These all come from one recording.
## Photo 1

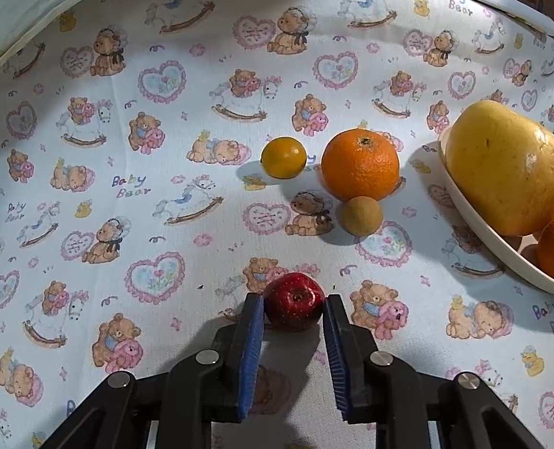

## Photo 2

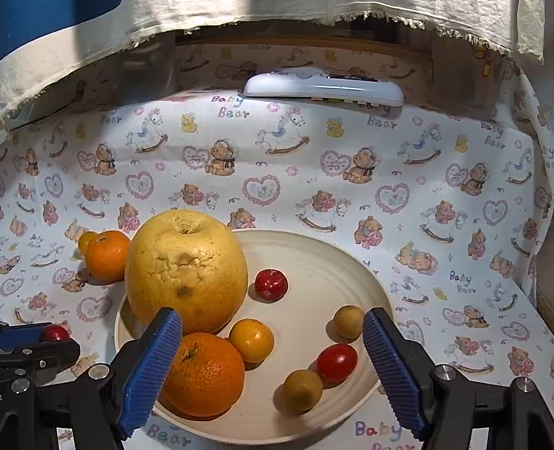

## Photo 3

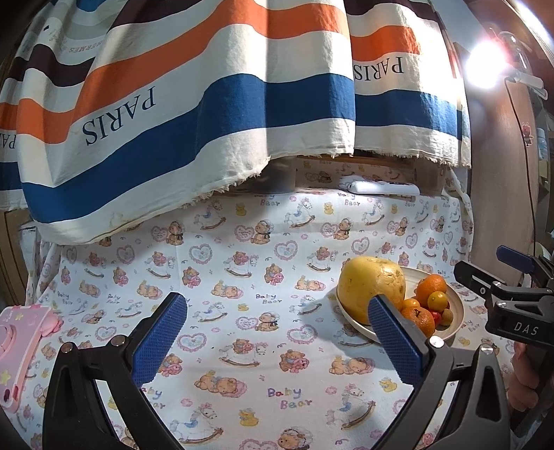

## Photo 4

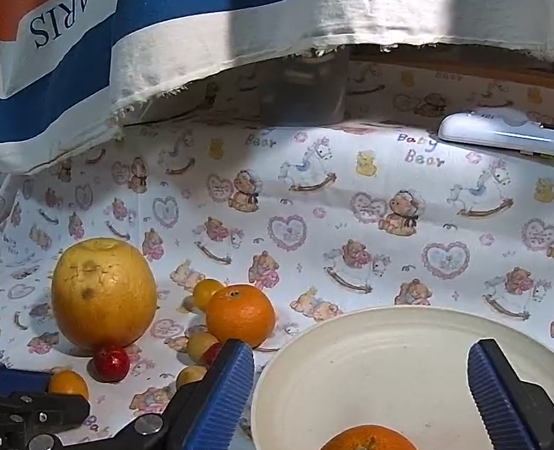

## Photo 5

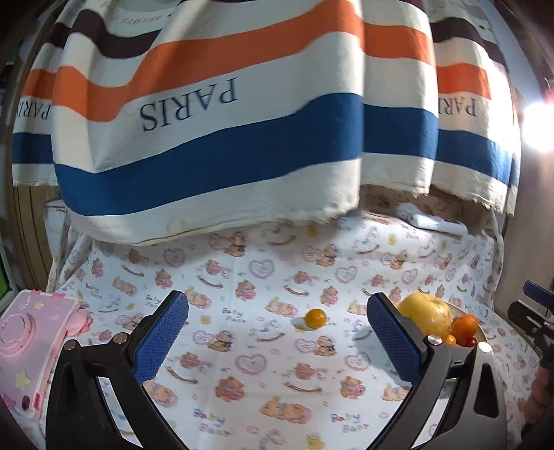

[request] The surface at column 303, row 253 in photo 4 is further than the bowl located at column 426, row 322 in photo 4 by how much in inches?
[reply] Looks like 2.8 inches.
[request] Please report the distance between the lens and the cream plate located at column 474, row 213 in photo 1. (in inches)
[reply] Around 5.5 inches.
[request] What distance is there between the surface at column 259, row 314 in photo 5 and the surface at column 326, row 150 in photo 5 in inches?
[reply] It comes to 9.5 inches.
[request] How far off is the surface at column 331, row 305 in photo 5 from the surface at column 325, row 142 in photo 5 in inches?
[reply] 9.9 inches or so.
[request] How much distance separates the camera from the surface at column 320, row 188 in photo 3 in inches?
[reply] The depth is 15.3 inches.
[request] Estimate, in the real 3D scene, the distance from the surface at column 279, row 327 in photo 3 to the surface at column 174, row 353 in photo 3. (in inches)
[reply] Somewhere around 5.2 inches.
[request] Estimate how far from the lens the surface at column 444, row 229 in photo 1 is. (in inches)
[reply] 6.7 inches from the camera.
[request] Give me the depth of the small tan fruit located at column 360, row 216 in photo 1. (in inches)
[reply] The camera is 6.2 inches from the small tan fruit located at column 360, row 216 in photo 1.
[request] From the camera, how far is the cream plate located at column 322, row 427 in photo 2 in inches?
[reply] It's about 4.8 inches away.
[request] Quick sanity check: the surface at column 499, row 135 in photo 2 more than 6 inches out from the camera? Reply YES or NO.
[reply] YES.
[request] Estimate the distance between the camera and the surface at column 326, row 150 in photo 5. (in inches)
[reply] 6.7 inches or so.
